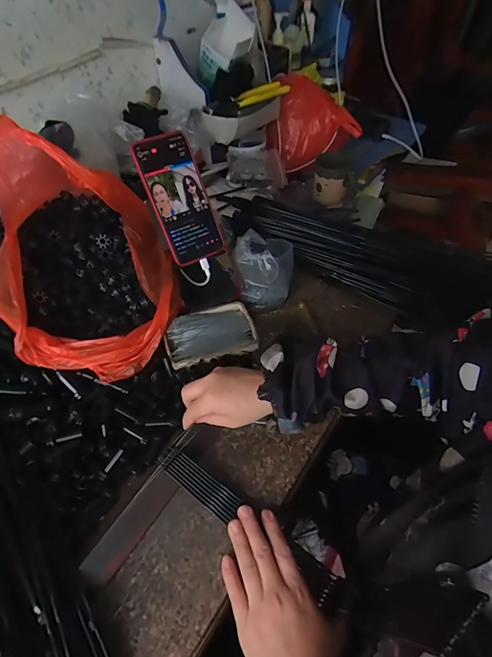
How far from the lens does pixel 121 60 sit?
68.1 centimetres

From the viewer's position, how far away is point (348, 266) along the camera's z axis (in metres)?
0.580

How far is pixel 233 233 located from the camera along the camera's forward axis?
62.8cm

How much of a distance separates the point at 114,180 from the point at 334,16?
3.088ft

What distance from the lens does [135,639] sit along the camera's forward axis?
12.83 inches

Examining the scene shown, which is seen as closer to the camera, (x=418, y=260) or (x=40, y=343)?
(x=40, y=343)

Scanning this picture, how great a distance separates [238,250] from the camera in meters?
0.561

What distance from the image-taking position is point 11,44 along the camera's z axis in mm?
533

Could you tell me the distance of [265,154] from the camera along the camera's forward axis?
79.6 centimetres

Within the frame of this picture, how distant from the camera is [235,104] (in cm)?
73.6

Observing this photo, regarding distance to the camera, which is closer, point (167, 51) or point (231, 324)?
point (231, 324)

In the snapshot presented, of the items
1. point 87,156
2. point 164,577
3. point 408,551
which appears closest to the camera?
point 408,551

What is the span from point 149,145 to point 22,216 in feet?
0.625

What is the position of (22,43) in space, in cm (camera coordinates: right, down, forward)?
(-34.7, -44.3, 54.2)

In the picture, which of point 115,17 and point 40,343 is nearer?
point 40,343

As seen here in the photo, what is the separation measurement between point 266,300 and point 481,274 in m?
0.342

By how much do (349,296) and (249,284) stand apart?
0.170 metres

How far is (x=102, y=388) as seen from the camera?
0.450 m

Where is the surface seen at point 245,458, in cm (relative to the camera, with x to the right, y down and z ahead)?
(0.0, 15.9, 42.6)

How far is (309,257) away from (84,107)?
1.401ft

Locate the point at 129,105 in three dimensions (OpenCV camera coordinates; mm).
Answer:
(-234, -448, 704)

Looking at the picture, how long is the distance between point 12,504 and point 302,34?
4.151 ft

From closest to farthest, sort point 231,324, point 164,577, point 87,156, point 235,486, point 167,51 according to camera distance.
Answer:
1. point 164,577
2. point 235,486
3. point 231,324
4. point 87,156
5. point 167,51
